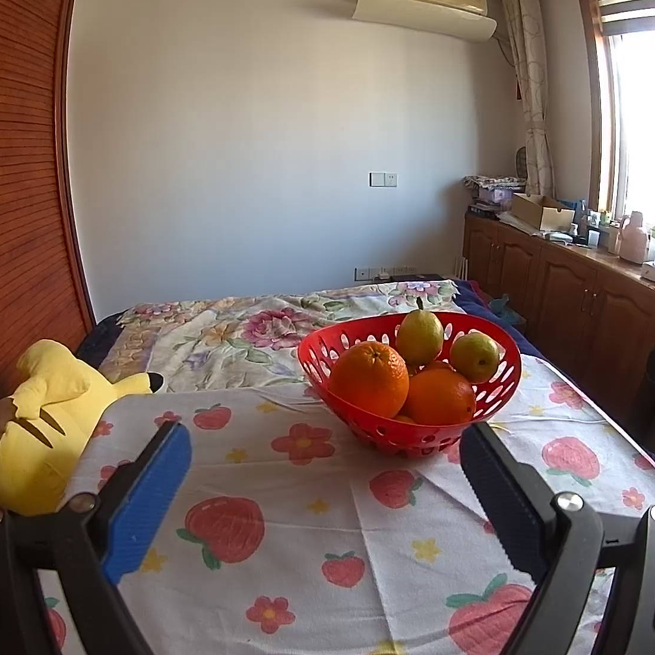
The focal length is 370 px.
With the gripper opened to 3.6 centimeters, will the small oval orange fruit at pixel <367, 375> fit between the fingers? No.
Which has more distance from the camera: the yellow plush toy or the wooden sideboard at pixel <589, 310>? The wooden sideboard.
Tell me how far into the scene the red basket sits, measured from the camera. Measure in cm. 30.7 centimeters.
